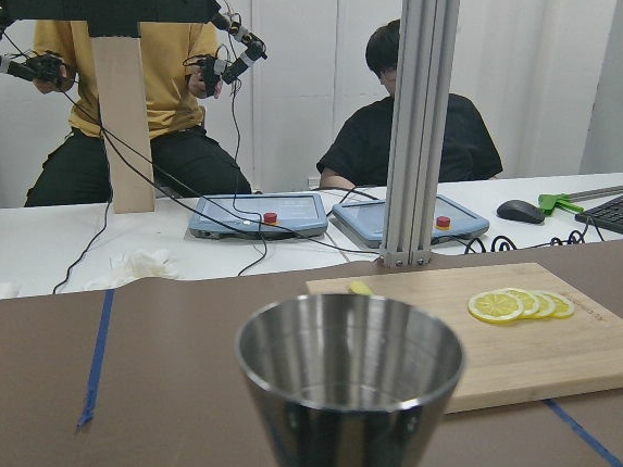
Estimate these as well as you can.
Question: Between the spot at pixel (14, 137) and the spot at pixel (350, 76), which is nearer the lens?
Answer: The spot at pixel (14, 137)

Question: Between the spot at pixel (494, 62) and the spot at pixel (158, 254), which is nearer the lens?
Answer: The spot at pixel (158, 254)

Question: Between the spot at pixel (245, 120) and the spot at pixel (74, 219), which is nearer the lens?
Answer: The spot at pixel (74, 219)

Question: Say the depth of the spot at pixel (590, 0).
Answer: 216 centimetres

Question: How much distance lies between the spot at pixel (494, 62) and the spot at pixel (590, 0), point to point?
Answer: 54 centimetres

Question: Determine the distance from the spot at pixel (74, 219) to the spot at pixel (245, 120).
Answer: 144 centimetres

